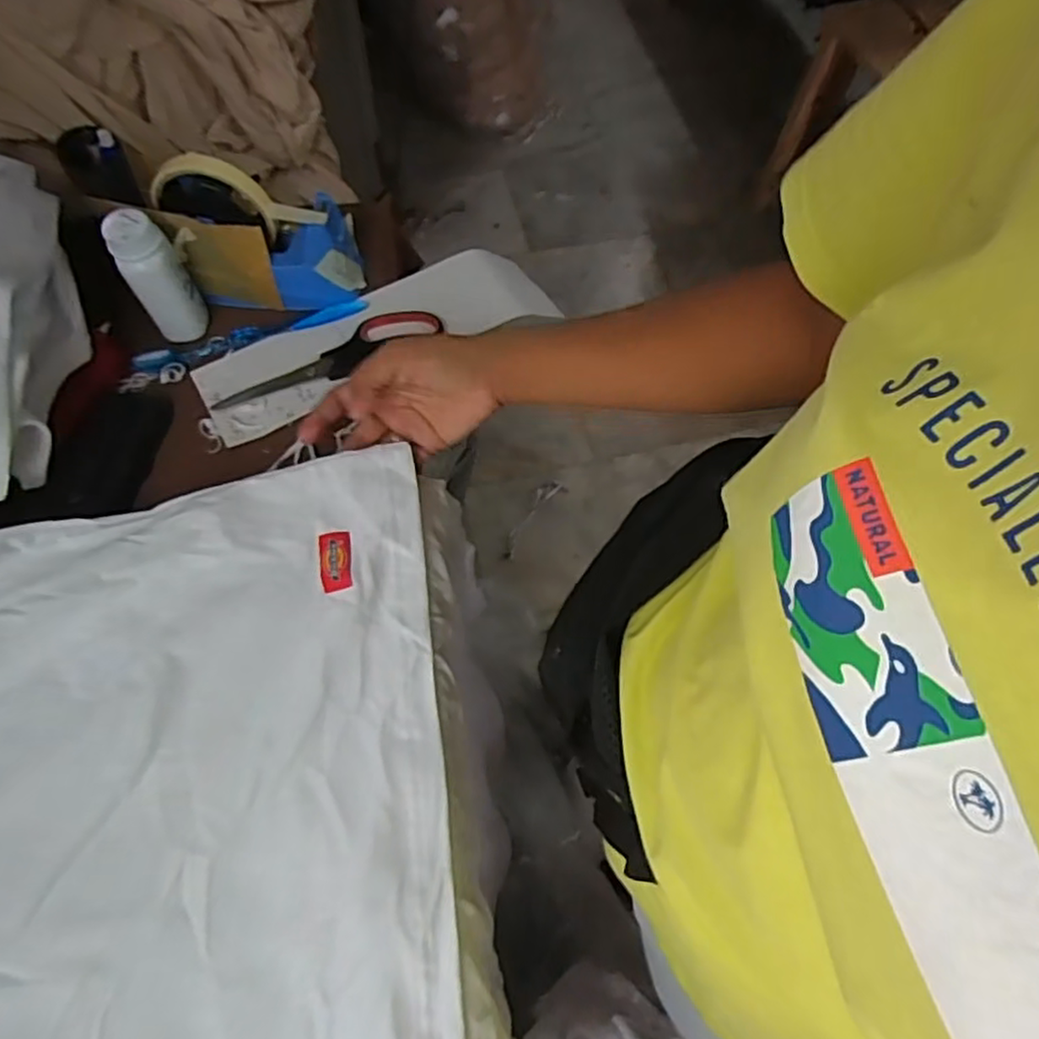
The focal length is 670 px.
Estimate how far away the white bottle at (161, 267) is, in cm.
50.1
